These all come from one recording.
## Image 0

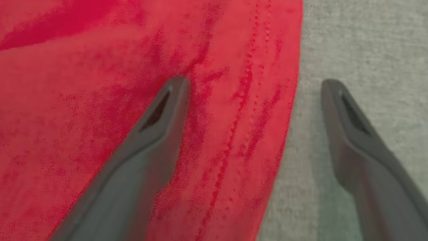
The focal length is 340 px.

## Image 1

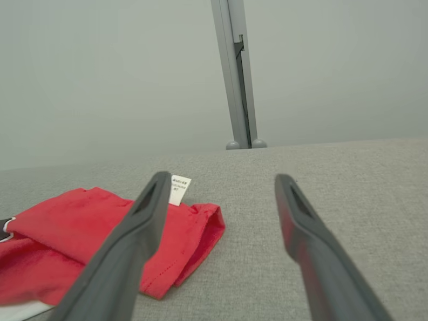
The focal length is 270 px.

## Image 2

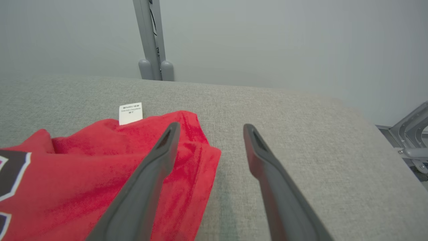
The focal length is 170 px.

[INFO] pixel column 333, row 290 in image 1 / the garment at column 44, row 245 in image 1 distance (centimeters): 24
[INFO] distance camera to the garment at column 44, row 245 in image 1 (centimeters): 22
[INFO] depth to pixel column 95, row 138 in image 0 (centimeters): 10
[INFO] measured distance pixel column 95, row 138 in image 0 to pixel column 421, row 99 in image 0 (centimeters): 10
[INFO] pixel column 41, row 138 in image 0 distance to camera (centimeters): 10
